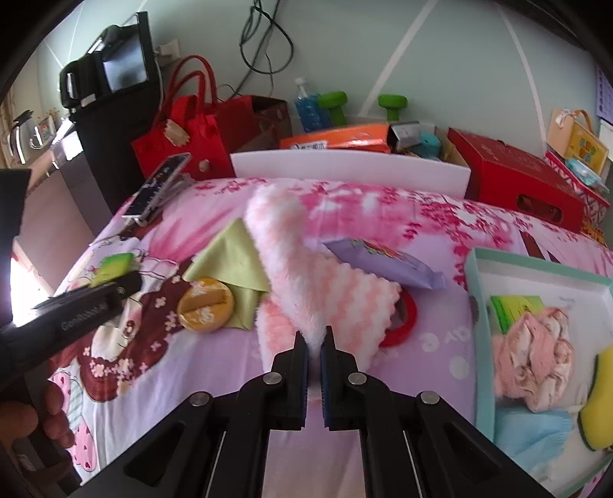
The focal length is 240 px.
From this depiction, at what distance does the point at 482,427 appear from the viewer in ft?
0.305

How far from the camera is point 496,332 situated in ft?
0.430

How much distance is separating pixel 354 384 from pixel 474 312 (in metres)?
0.146

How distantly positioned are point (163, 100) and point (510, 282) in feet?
2.748

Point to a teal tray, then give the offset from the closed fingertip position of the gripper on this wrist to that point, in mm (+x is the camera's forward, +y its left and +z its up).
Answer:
(476, 302), offset (25, -132, 11)

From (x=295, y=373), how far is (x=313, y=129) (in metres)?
0.602

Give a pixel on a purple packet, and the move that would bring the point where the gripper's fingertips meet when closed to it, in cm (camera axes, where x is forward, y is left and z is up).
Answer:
(387,264), offset (3.4, -5.4, 4.1)

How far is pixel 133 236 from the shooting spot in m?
0.286

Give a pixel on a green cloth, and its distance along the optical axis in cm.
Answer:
(233, 264), 17.7 cm

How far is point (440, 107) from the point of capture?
43.2 centimetres

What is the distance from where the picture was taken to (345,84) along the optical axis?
0.465 metres

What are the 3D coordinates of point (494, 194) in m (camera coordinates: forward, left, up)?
(0.312, -0.330, 0.136)

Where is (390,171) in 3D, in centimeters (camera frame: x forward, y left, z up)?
(31.8, -12.1, 14.8)

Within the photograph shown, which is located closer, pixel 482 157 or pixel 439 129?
pixel 482 157

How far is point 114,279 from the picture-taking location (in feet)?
0.433

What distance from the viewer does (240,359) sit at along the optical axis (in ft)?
0.527

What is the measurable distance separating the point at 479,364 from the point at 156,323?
0.900 feet

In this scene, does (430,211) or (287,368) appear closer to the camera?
(287,368)

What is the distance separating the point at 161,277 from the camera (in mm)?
227

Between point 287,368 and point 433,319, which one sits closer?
point 287,368
